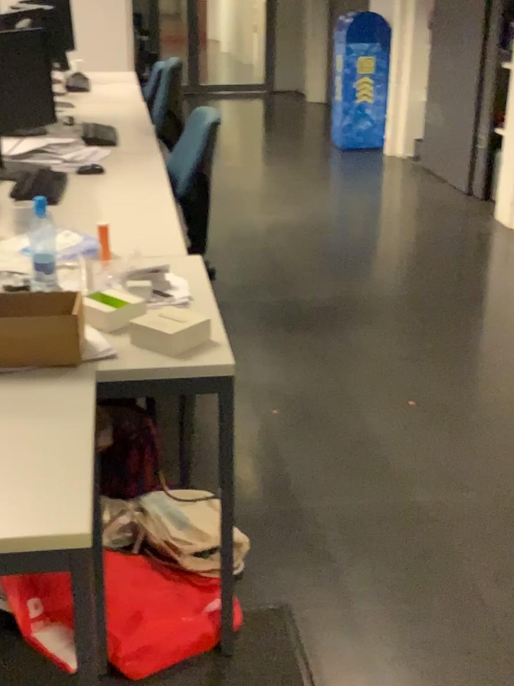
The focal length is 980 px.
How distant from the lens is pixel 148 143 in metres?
4.27

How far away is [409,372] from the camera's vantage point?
3.79 metres

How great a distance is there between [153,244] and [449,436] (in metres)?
1.20

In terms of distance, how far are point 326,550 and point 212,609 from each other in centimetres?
50

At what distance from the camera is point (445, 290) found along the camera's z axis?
4712mm

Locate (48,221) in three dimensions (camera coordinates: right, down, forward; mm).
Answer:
(-618, -360, 2877)

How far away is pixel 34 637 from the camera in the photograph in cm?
219

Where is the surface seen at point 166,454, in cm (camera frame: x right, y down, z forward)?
(-29, 35, 310)

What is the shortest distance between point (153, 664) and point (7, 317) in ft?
2.69

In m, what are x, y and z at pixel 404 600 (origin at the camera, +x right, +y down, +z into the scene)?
(0.37, 0.64, 2.44)

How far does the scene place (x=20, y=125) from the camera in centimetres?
378

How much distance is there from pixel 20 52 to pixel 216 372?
2.32m

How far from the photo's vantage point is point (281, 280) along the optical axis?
15.7 ft

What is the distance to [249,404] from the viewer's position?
3520 millimetres

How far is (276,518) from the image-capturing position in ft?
9.18

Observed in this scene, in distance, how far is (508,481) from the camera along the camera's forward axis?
3.00 meters
